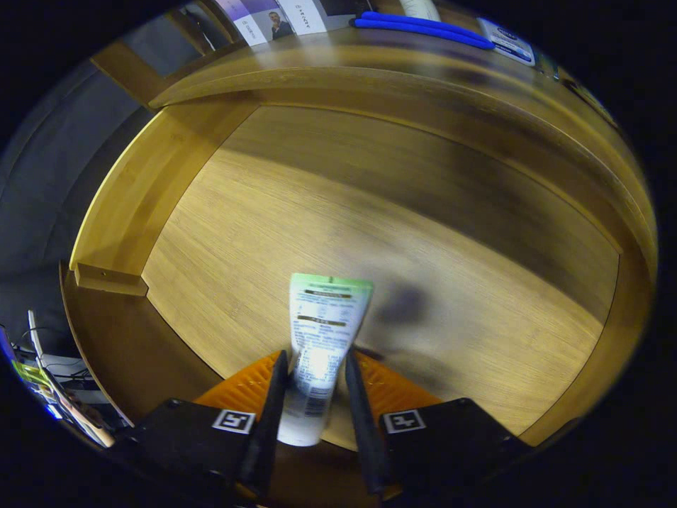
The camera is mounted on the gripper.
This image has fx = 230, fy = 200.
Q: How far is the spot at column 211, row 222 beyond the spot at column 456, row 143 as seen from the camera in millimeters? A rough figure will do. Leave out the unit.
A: 35
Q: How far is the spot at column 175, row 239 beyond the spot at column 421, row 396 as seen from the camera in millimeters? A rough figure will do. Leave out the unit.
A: 117
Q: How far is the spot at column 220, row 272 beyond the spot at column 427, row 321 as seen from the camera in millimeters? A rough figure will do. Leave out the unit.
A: 40
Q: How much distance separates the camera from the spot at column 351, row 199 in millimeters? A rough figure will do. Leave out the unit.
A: 167
